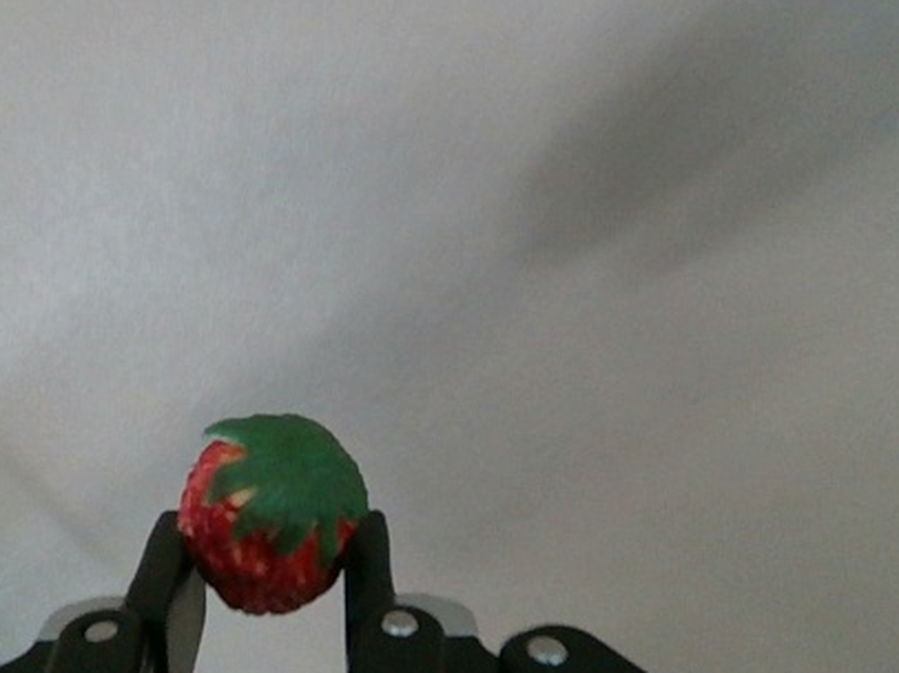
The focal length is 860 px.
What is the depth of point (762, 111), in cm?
20.6
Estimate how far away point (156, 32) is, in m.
0.248
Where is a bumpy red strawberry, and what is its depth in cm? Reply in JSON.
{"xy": [275, 494], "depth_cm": 14.0}
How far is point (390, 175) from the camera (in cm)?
24.2
